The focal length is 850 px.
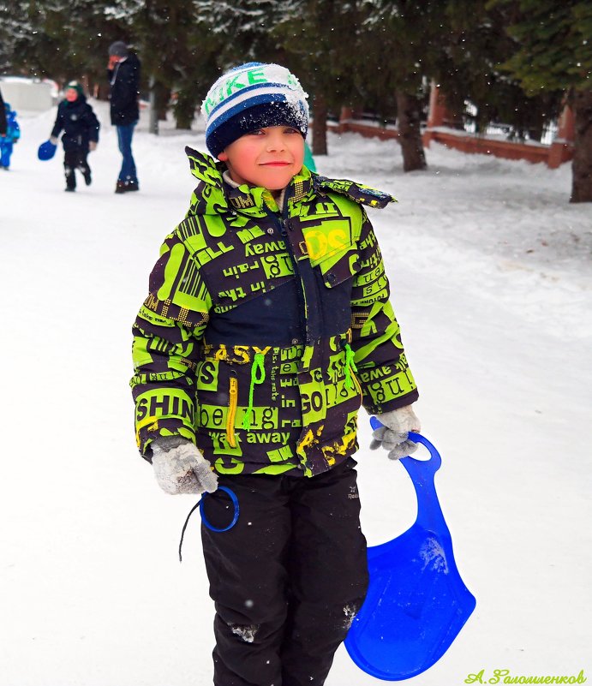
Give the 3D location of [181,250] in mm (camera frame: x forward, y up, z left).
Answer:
(1971, 215, 267)

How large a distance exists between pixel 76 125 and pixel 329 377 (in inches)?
416

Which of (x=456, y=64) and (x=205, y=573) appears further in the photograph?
(x=456, y=64)

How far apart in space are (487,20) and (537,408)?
9349 millimetres

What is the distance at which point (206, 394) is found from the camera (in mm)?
2021

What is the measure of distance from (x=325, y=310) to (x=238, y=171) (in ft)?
1.31

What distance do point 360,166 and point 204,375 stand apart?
16264 millimetres

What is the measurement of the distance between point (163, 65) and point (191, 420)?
65.4ft

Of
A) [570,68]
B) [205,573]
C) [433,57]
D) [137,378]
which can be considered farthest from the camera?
[433,57]

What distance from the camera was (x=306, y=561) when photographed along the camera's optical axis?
2.07 meters

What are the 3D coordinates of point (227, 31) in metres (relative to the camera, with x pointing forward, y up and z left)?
(16.05, 5.91, 1.30)

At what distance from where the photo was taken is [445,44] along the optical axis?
12781 mm

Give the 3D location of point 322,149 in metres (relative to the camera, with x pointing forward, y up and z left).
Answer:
(19.91, 4.55, -0.62)

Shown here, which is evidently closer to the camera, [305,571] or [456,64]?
[305,571]

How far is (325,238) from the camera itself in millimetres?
2039

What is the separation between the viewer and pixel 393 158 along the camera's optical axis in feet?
64.5

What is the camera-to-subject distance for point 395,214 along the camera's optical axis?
441 inches

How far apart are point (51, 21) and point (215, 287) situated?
2317 cm

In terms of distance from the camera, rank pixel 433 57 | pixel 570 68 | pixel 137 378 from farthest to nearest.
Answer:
1. pixel 433 57
2. pixel 570 68
3. pixel 137 378

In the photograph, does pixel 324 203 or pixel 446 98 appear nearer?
pixel 324 203

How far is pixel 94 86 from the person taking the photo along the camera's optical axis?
119 ft

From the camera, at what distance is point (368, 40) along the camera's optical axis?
11.7 m

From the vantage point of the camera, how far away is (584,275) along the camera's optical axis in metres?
7.65
